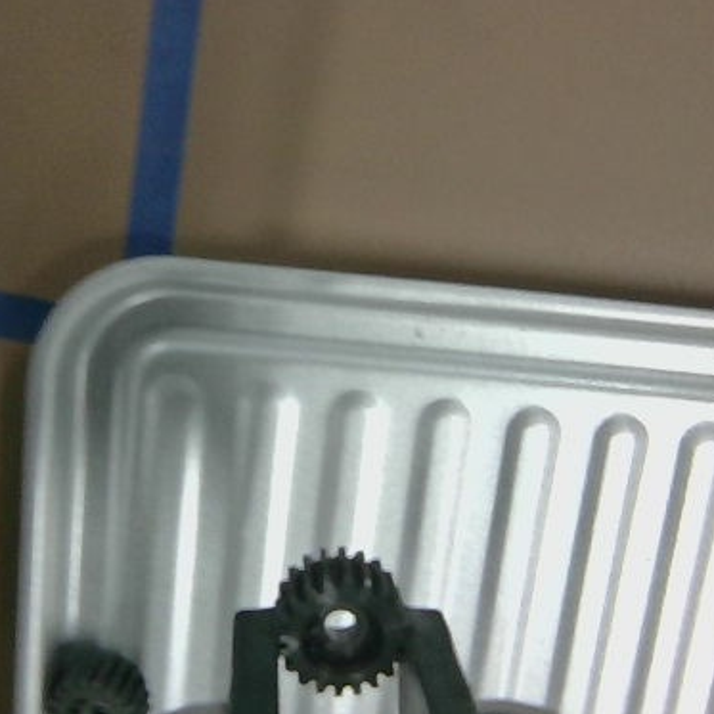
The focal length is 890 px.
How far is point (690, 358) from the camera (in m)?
0.21
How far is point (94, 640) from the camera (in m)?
0.22
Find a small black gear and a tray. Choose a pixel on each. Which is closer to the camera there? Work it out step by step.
Small black gear: at (337, 605), depth ≈ 15.3 cm
Tray: at (626, 490), depth ≈ 22.0 cm
Depths: 15.3 < 22.0
Closer: small black gear
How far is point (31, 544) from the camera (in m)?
0.21
